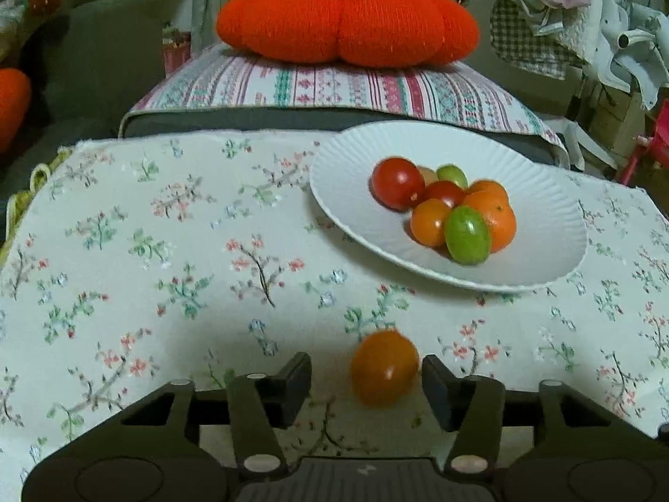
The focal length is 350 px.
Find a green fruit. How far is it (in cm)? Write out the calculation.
Position in the image: (466, 231)
Edges: (455, 207), (478, 263)
Span in the image = sqrt((478 - 455)^2 + (263 - 207)^2) = 61 px
True span ≈ 3.6 cm
Distance = focal length * true span / span in the image = 350 * 3.6 / 61 = 20.7 cm
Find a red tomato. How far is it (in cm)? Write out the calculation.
Position in the image: (396, 178)
Edges: (372, 172), (421, 194)
Span in the image = sqrt((421 - 372)^2 + (194 - 172)^2) = 54 px
True span ≈ 3.8 cm
Distance = focal length * true span / span in the image = 350 * 3.8 / 54 = 24.6 cm
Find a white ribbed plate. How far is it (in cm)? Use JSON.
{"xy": [547, 248], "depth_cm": 22.9}
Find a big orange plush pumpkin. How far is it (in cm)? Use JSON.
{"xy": [310, 21], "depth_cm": 29.6}
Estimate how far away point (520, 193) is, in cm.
28.0
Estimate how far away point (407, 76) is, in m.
0.374
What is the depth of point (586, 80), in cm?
111.5
